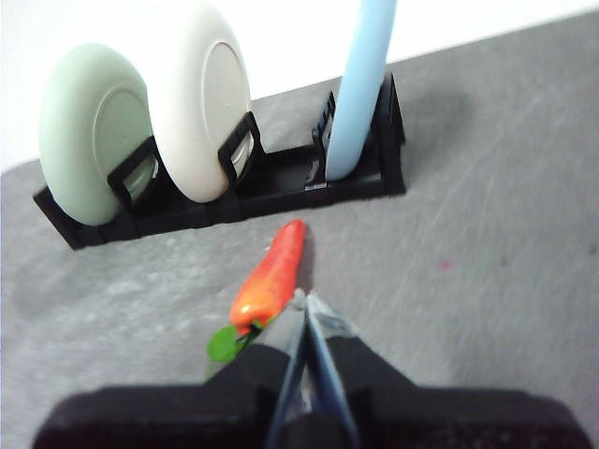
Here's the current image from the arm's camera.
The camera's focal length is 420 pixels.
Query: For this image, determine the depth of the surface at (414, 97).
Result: The depth of the surface at (414, 97) is 56.8 cm.
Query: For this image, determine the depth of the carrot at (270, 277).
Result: The depth of the carrot at (270, 277) is 30.2 cm.
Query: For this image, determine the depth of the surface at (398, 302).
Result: The depth of the surface at (398, 302) is 28.9 cm.
